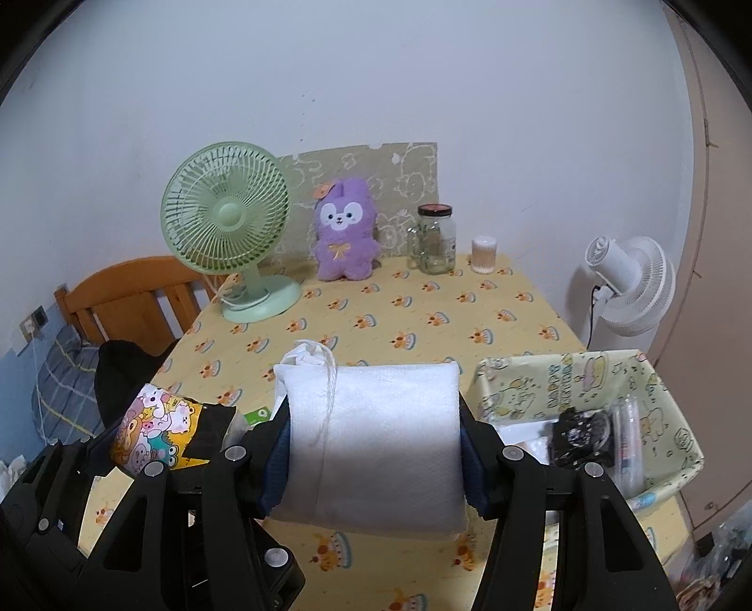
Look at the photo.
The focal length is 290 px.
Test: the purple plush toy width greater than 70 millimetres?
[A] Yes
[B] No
A
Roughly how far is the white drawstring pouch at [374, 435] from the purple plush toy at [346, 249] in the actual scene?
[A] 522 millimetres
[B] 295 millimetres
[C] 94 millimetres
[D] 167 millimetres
A
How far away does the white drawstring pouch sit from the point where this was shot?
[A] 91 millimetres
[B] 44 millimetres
A
